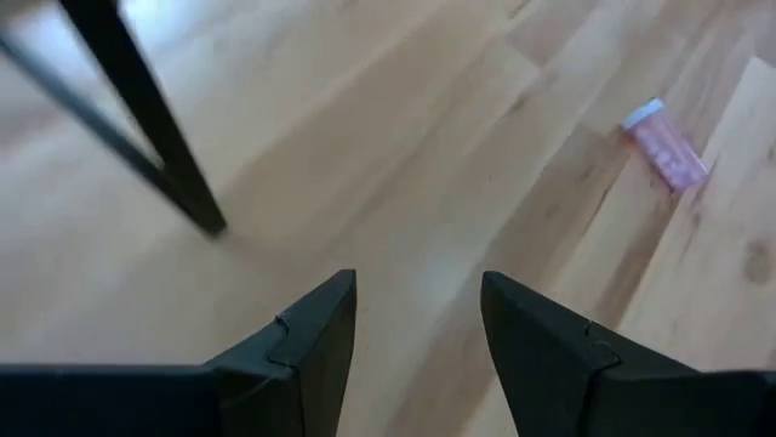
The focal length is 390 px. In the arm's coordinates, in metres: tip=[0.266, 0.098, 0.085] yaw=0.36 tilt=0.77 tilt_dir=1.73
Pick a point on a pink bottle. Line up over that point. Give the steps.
Pink bottle: at (663, 145)
Where the gripper would land: (374, 335)
Offset right in the image ~ 0.198 m
Offset up in the image ~ 0.129 m
Image right, in the arm's axes = (cos(yaw), sin(yaw)) = (cos(0.36), sin(0.36)) = (0.936, 0.352)
Image up, in the arm's axes = (-sin(yaw), cos(yaw)) = (-0.352, 0.936)
Move = offset right * image right + offset up * image up = 0.198 * (0.936, 0.352) + 0.129 * (-0.352, 0.936) = (0.140, 0.190) m
New position = tip + move = (0.266, 0.098) + (0.140, 0.190) = (0.406, 0.288) m
Length of the move = sqrt(0.140**2 + 0.190**2) = 0.236 m
Lined up before the move (within 0.02 m)? 0.236 >= 0.02, so no
